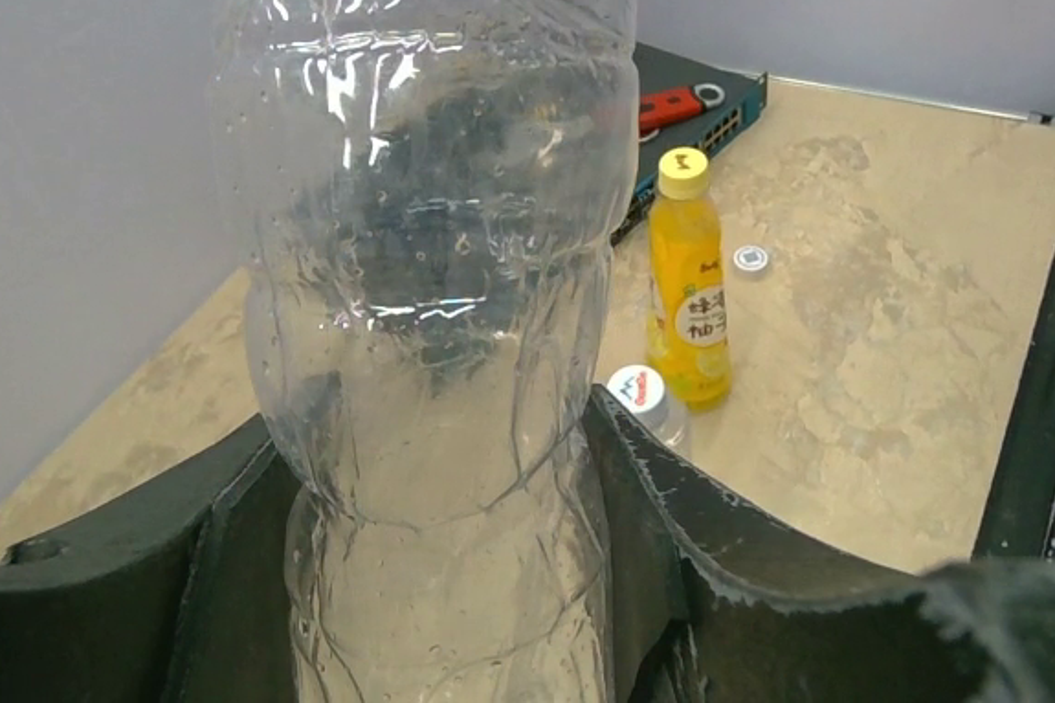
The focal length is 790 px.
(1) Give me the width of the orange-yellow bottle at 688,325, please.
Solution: 4.6 cm
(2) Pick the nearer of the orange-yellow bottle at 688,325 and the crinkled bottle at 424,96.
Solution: the crinkled bottle
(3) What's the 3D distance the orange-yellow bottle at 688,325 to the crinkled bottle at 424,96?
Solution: 47.7 cm
